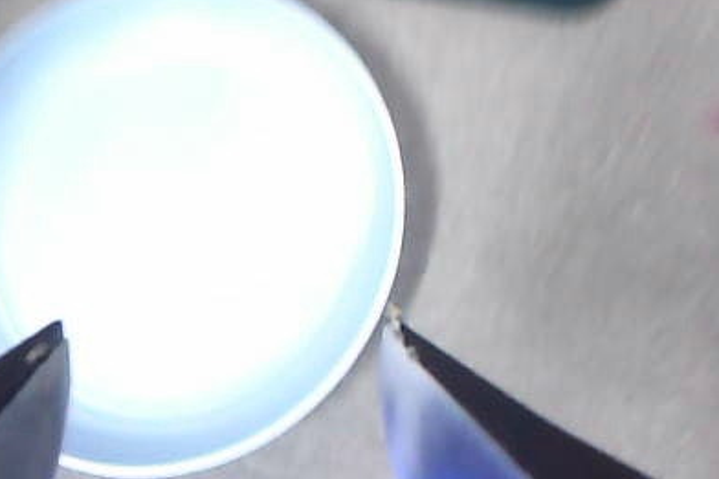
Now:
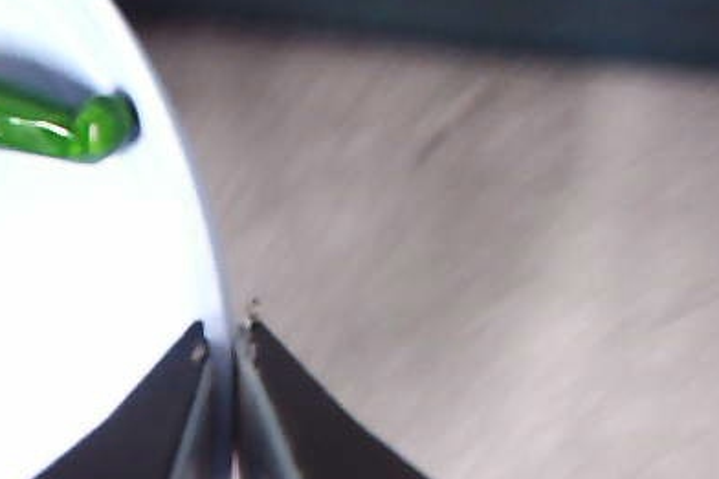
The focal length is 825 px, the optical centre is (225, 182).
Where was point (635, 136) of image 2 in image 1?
[434, 32]
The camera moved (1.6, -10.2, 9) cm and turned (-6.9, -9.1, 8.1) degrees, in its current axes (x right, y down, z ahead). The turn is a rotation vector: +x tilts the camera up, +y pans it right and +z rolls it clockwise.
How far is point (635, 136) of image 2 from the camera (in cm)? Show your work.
In image 1: (434, 32)
Lens distortion: small
With the camera's turn undone = (434, 32) rotated by (6.9, 9.1, -8.1) degrees = (557, -125)
Shift in y = -125 - 136 = -261 px
Pixels from centre = -125 - 182 = -307 px
Depth = (focal length * move down - pixels from centre * move ahead) / shift = (825 * (-10.2) - (-307) * 9) / (-261) = (-8415 - (-2763)) / (-261) = -5652 / (-261) = 21.7 cm
